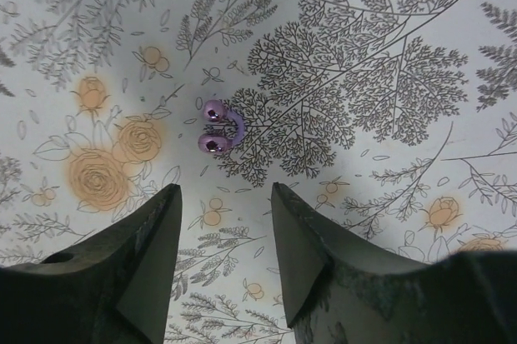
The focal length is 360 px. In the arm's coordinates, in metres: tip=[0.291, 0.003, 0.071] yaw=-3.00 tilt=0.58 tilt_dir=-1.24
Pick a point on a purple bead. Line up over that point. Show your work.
Purple bead: at (213, 143)
Spot straight below the gripper: (241, 144)
Gap right in the image ≈ -0.014 m
Gap up in the image ≈ 0.005 m
Image right, in the arm's axes = (cos(yaw), sin(yaw)) = (cos(-3.00), sin(-3.00)) = (-0.990, -0.141)
Image up, in the arm's axes = (-sin(yaw), cos(yaw)) = (0.141, -0.990)
Move = gap right × image right + gap up × image up = -0.014 × (-0.990, -0.141) + 0.005 × (0.141, -0.990) = (0.015, -0.003) m
Target = tip + move = (0.291, 0.003) + (0.015, -0.003) = (0.306, 0.000) m
Distance to move = √(0.015² + (-0.003)²) = 0.015 m
Lined up already (within 0.02 m)? 0.015 < 0.02, so yes
